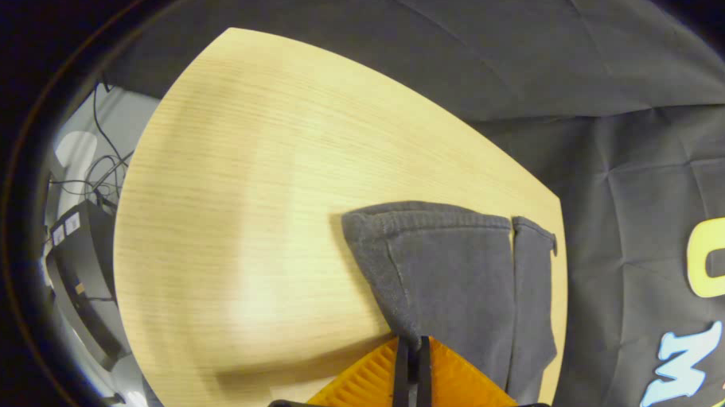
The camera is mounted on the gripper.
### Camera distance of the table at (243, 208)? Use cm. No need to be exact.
about 13 cm

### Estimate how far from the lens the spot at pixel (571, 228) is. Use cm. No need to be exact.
about 63 cm

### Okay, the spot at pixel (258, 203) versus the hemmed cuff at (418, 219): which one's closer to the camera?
the spot at pixel (258, 203)

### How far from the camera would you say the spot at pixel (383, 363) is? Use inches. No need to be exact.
about 4 in

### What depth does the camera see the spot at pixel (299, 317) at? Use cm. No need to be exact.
about 12 cm

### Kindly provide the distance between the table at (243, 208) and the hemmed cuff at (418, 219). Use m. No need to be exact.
about 0.12 m

